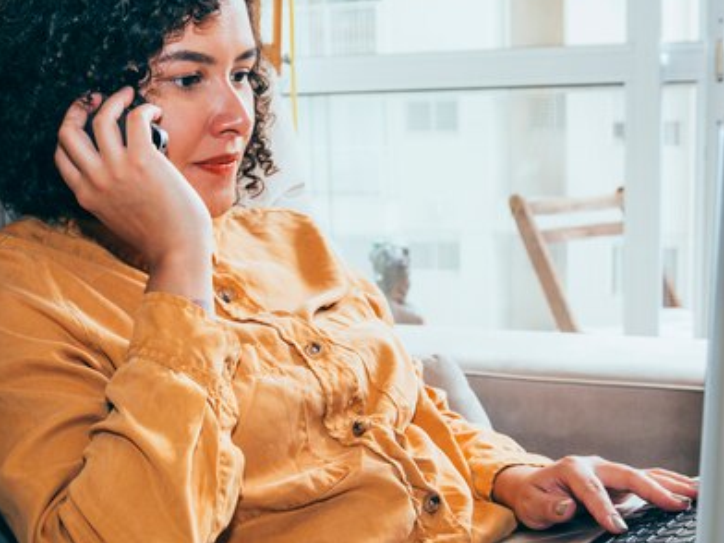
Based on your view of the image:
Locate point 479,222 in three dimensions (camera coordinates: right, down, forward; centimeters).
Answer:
(30, -12, 289)

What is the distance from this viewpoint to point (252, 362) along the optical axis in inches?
42.5

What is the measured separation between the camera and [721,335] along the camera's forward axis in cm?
65

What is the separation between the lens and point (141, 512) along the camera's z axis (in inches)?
35.2

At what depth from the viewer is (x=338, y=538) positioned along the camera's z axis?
106 cm

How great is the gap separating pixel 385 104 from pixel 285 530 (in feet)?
6.41

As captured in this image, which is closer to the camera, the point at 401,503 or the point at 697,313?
the point at 401,503

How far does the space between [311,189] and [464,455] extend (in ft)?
6.00

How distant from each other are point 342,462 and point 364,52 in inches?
76.4

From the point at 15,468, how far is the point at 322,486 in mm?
276

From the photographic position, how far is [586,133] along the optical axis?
272 cm

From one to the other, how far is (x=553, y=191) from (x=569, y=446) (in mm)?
1380

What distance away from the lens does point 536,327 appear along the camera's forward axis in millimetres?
2894

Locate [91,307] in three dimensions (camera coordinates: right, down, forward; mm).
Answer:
(-251, 33, 1066)

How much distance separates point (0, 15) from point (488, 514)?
0.72 m

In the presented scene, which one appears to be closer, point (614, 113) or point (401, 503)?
point (401, 503)

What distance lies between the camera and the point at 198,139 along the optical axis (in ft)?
3.79

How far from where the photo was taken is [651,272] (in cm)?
263

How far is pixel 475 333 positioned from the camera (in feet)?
5.79

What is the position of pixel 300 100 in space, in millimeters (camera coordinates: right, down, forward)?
(-163, -451, 3004)
